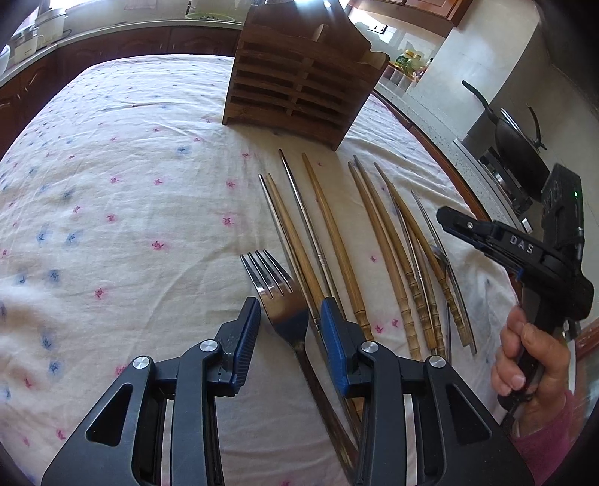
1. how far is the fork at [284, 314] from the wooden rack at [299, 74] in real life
21.3 cm
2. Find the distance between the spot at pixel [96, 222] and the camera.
11.5 cm
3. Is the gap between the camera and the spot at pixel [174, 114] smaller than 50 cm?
Yep
